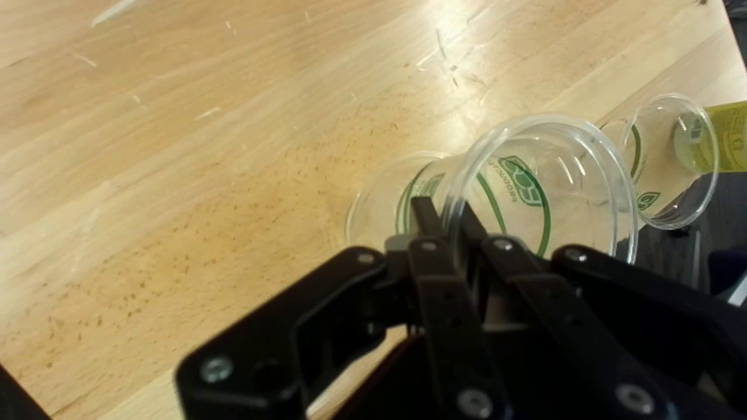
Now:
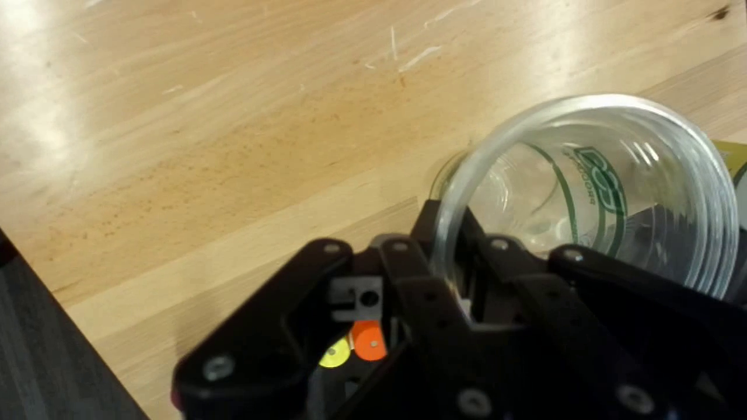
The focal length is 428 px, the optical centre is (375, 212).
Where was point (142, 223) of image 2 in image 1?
[178, 289]
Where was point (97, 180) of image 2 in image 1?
[114, 240]
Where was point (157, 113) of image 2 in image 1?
[191, 143]
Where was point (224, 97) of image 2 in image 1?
[270, 116]
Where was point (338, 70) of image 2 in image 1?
[390, 75]
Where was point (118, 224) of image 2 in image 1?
[145, 296]
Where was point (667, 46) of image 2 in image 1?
[670, 29]
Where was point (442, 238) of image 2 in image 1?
moved
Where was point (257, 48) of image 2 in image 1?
[302, 57]
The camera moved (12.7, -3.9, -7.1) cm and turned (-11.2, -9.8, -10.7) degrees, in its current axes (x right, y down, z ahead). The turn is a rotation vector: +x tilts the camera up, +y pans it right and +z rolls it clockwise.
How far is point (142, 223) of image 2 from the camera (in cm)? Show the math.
In image 1: (178, 289)
Lens distortion: small
With the camera's turn undone = (178, 289) rotated by (11.2, 9.8, 10.7) degrees = (260, 174)
Disparity in x = 260 - 142 = 118 px
Pixels from centre = 260 - 375 = -115 px
Depth = (focal length * move right - pixels from centre * move ahead) / disparity = (428 * 12.7 - (-115) * (-7.1)) / 118 = (5435.6 - 816.5) / 118 = 4619.1 / 118 = 39.1 cm
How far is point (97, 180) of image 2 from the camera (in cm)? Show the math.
In image 1: (114, 240)
Lens distortion: small
With the camera's turn undone = (114, 240) rotated by (11.2, 9.8, 10.7) degrees = (209, 118)
Disparity in x = 209 - 97 = 112 px
Pixels from centre = 209 - 375 = -166 px
Depth = (focal length * move right - pixels from centre * move ahead) / disparity = (428 * 12.7 - (-166) * (-7.1)) / 112 = (5435.6 - 1178.6) / 112 = 4257 / 112 = 38.0 cm
